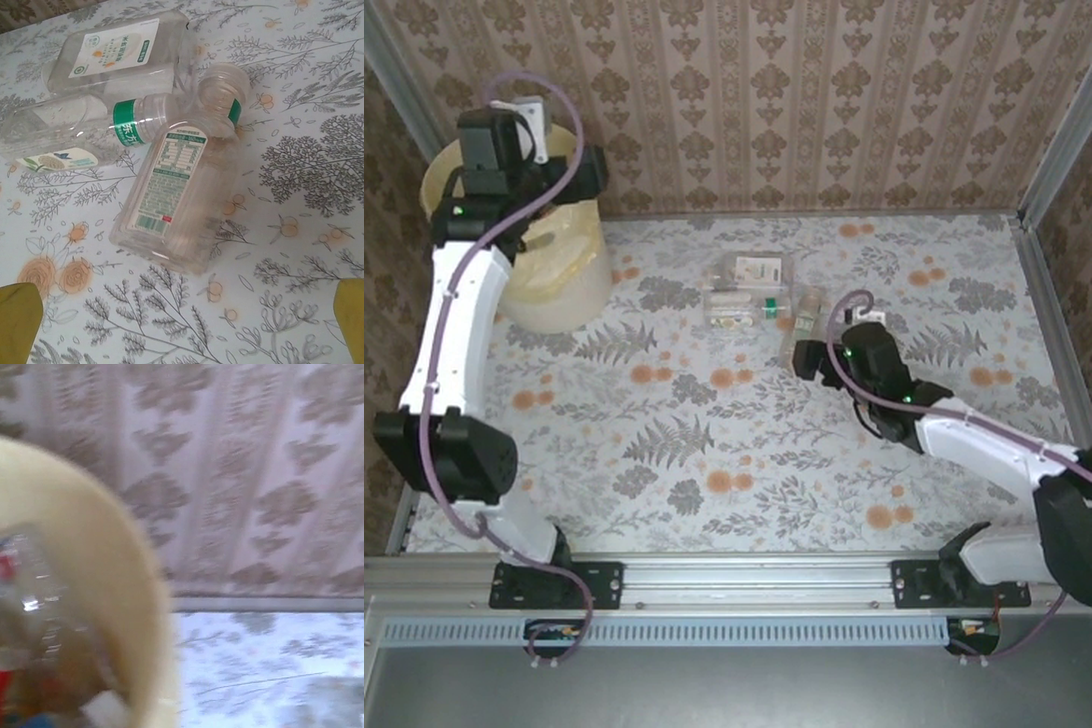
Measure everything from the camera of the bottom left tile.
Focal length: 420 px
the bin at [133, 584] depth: 23.0 centimetres.
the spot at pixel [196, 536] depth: 48.4 centimetres.
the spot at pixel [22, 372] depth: 32.3 centimetres.
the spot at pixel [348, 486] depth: 43.8 centimetres.
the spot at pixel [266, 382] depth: 34.4 centimetres.
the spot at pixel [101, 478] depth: 41.0 centimetres.
